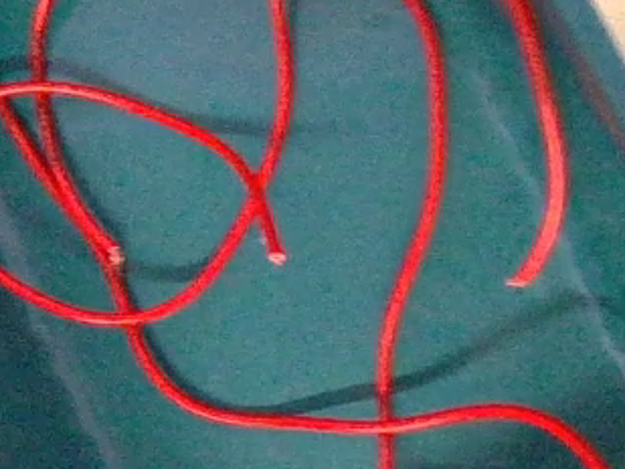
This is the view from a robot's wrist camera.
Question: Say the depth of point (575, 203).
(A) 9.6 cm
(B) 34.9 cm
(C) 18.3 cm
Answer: (C)

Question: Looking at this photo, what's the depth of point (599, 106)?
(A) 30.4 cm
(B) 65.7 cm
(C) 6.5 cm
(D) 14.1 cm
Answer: (D)

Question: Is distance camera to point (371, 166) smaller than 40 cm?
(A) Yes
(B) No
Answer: (A)

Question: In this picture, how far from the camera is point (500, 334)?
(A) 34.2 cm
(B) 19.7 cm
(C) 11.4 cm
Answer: (B)

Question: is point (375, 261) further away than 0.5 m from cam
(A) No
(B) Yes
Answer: (A)

